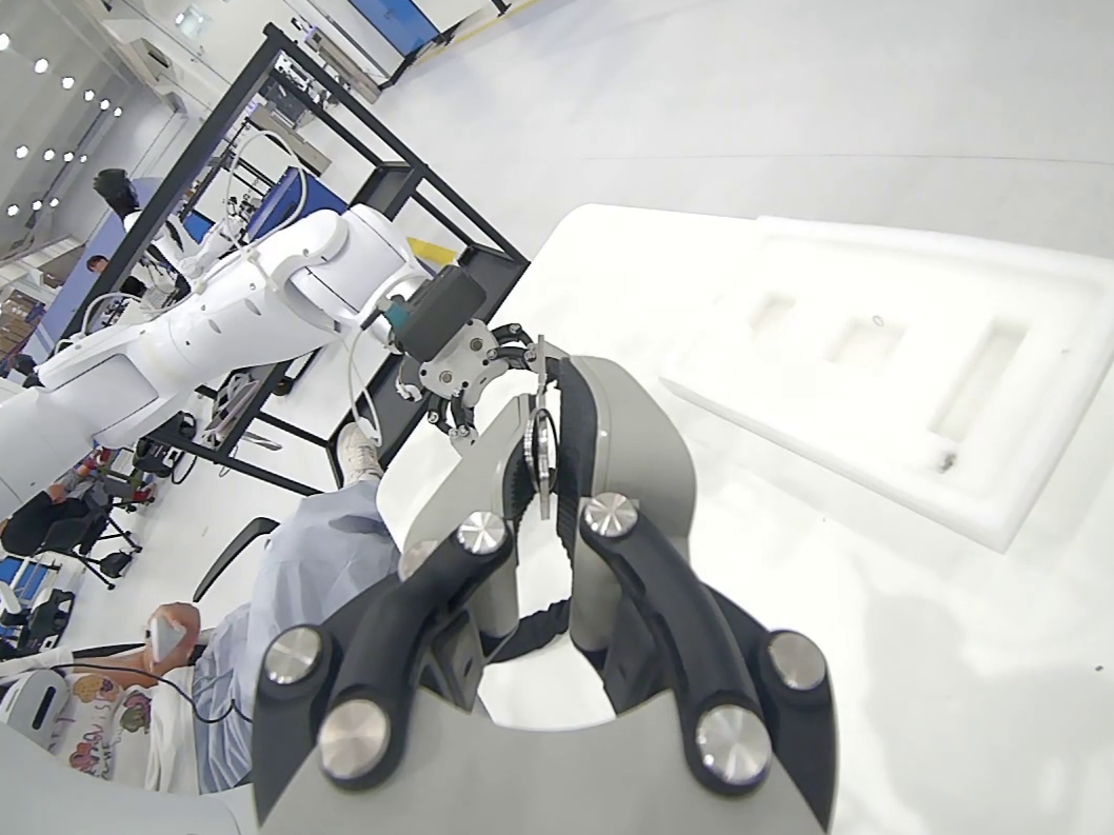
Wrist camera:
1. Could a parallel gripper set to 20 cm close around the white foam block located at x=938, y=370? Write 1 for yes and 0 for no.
0
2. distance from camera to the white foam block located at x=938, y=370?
364 mm.
